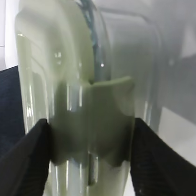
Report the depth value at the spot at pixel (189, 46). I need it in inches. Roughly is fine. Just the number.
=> 4
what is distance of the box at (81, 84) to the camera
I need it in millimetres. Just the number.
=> 79
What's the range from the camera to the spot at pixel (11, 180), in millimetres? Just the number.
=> 68
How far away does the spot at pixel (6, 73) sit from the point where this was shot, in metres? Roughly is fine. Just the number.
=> 0.48
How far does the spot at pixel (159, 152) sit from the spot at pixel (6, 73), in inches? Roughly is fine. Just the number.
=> 18
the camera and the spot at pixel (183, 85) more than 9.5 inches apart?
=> No
